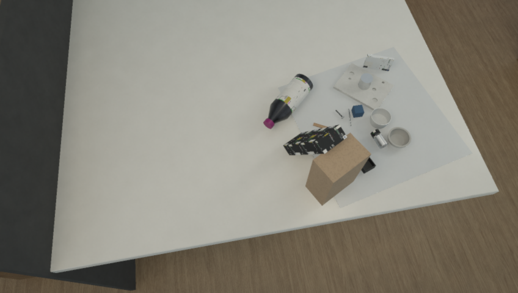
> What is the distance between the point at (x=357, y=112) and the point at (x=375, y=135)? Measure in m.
0.086
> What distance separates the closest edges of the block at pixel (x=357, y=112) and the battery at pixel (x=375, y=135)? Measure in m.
0.061
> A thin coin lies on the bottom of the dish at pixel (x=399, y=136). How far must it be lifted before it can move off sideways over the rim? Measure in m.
0.019
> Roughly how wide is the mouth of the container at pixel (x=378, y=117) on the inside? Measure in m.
0.054
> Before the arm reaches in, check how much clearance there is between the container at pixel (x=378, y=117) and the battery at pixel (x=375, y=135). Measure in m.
0.008
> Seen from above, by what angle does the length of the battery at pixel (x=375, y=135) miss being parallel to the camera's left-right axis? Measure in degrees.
65
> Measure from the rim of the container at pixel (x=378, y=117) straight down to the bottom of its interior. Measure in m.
0.026
